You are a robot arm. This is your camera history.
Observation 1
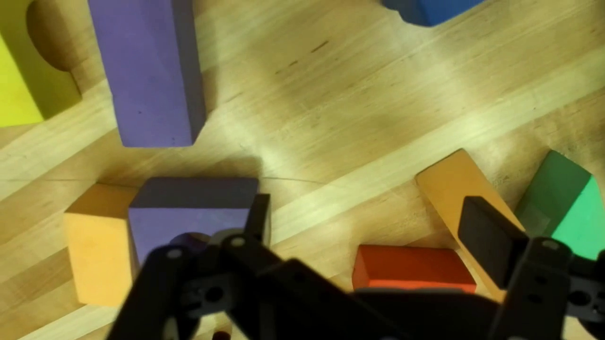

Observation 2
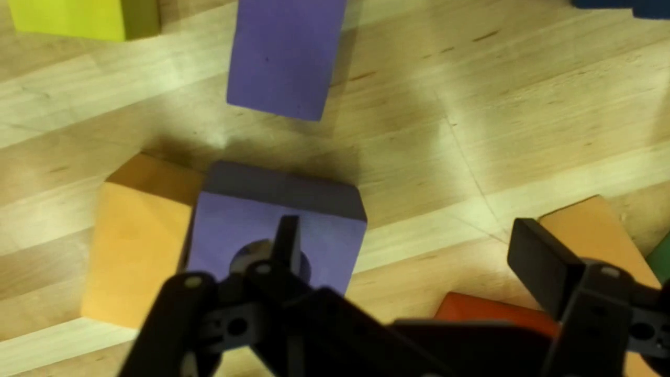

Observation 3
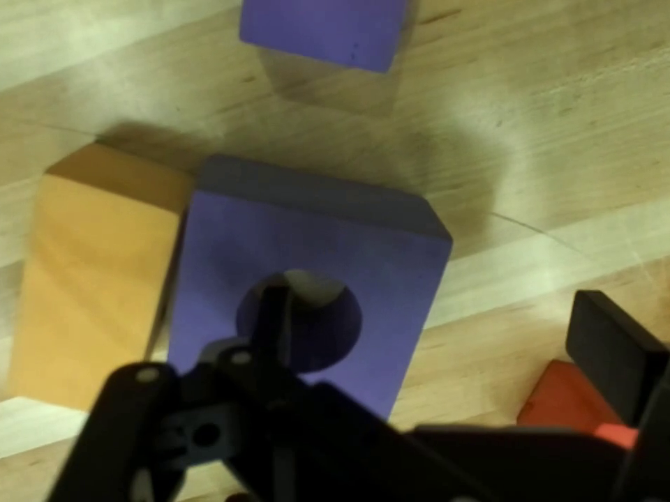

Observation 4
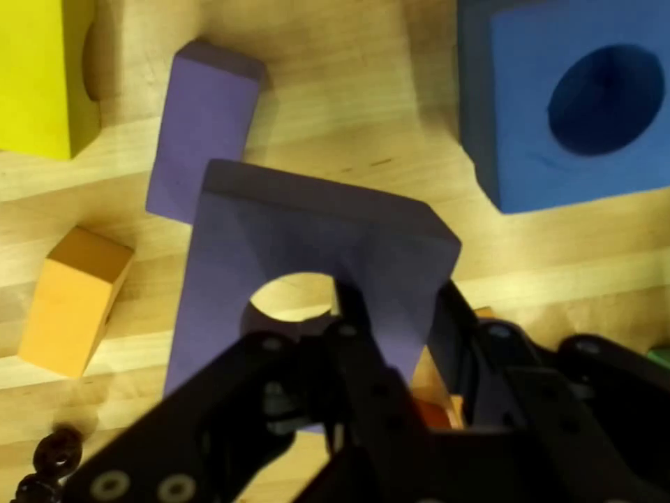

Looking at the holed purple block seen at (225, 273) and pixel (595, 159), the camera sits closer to the holed purple block seen at (225, 273).
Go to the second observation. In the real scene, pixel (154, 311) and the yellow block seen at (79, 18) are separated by 11 centimetres, point to point.
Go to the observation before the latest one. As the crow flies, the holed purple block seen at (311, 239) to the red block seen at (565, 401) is 12 centimetres.
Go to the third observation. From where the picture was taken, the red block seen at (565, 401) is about 20 centimetres away.
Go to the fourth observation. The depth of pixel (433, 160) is 27 centimetres.
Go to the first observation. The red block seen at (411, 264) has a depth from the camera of 25 centimetres.
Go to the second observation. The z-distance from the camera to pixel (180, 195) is 17 centimetres.
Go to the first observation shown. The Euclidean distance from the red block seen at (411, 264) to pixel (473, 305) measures 17 centimetres.
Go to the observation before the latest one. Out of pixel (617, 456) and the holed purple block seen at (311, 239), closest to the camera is pixel (617, 456).
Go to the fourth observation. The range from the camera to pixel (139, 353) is 33 centimetres.
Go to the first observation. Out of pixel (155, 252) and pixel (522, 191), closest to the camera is pixel (155, 252).
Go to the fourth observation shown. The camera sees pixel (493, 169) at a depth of 20 centimetres.
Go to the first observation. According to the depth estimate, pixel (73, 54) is 20 centimetres from the camera.
